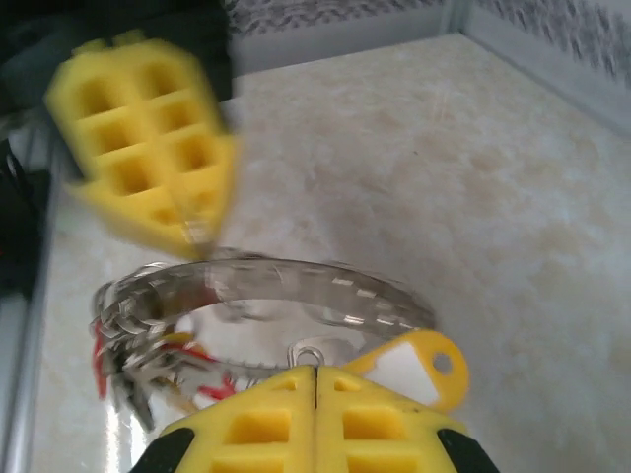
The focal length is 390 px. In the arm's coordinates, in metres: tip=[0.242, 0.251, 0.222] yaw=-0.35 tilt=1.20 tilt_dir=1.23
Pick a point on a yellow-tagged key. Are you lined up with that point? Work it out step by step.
Yellow-tagged key: at (420, 365)
Spot straight below the gripper: below the image
Offset right in the image: about 0.026 m
Offset up in the image: about 0.005 m
Image right, in the arm's axes = (cos(yaw), sin(yaw)) = (cos(-0.35), sin(-0.35)) = (0.939, -0.343)
Image up, in the arm's axes = (-sin(yaw), cos(yaw)) = (0.343, 0.939)
Move = offset right * image right + offset up * image up = 0.026 * (0.939, -0.343) + 0.005 * (0.343, 0.939) = (0.026, -0.004) m
New position = tip + move = (0.242, 0.251) + (0.026, -0.004) = (0.268, 0.247) m
Length of the move = sqrt(0.026^2 + (-0.004)^2) = 0.026 m
Lined up (within 0.02 m)? 0.026 >= 0.02, so no
